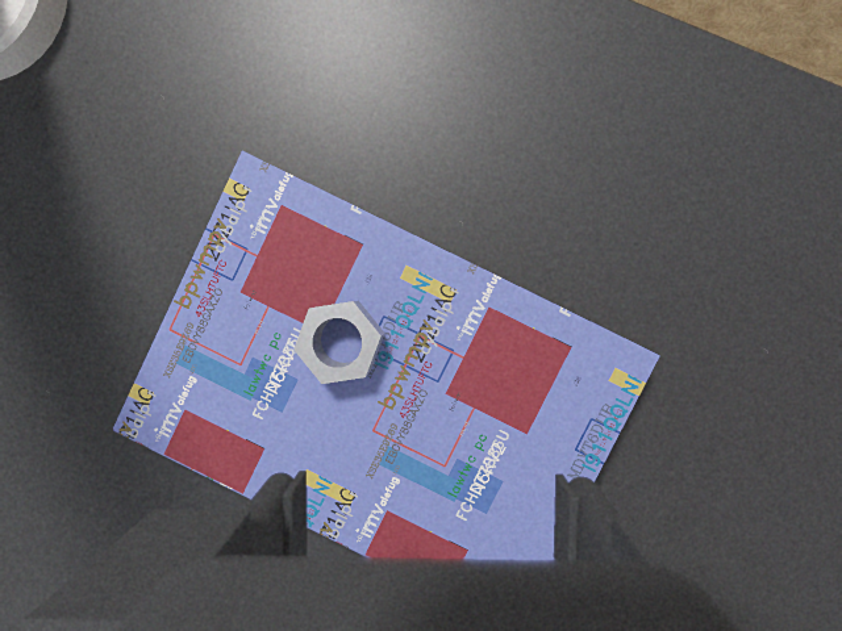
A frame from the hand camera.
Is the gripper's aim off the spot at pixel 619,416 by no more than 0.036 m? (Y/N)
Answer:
N
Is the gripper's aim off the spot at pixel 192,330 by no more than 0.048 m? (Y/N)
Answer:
N
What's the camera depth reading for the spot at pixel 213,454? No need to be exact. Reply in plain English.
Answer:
Roughly 0.26 m.
